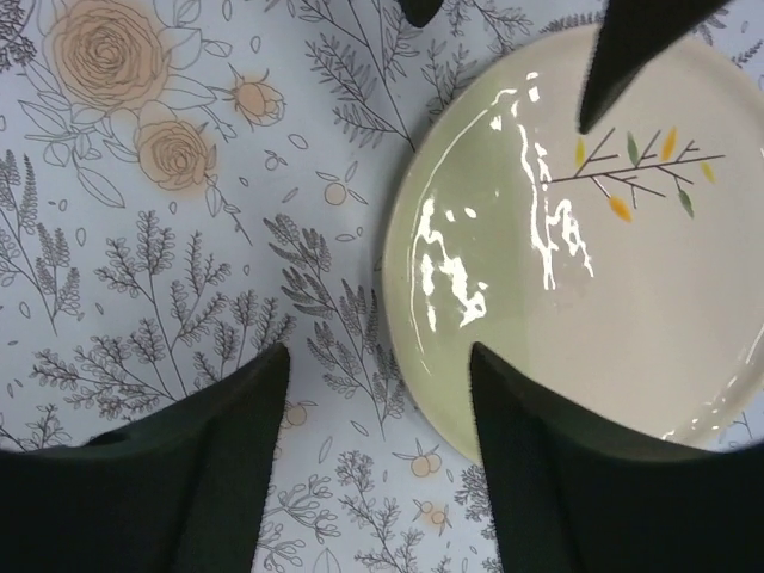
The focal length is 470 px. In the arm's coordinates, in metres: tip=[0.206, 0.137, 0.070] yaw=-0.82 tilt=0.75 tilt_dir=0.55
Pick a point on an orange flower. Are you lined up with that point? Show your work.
Orange flower: at (104, 54)
Where the gripper would land, going straight down: (355, 316)
Gap right in the picture: about -0.093 m
Gap up in the picture: about 0.104 m
Picture right, in the arm's axes = (cos(yaw), sin(yaw)) = (cos(-0.82), sin(-0.82)) = (0.682, -0.731)
Picture up, in the arm's axes = (-sin(yaw), cos(yaw)) = (0.731, 0.682)
Move = gap right * picture right + gap up * picture up = -0.093 * (0.682, -0.731) + 0.104 * (0.731, 0.682) = (0.013, 0.139) m
Goal = tip + move = (0.206, 0.137) + (0.013, 0.139) = (0.219, 0.276) m
Length of the move = sqrt(0.013^2 + 0.139^2) = 0.140 m
Lined up (within 0.02 m)? 0.140 >= 0.02, so no
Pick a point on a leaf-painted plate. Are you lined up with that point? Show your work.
Leaf-painted plate: at (598, 256)
Where the gripper would land, going straight down: (355, 316)
Gap right in the picture: about 0.112 m
Gap up in the picture: about 0.025 m
Picture right, in the arm's axes = (cos(yaw), sin(yaw)) = (cos(-0.82), sin(-0.82)) = (0.682, -0.731)
Picture up, in the arm's axes = (-sin(yaw), cos(yaw)) = (0.731, 0.682)
Move = gap right * picture right + gap up * picture up = 0.112 * (0.682, -0.731) + 0.025 * (0.731, 0.682) = (0.095, -0.065) m
Goal = tip + move = (0.206, 0.137) + (0.095, -0.065) = (0.301, 0.072) m
Length of the move = sqrt(0.095^2 + (-0.065)^2) = 0.115 m
Lined up (within 0.02 m)? 0.115 >= 0.02, so no
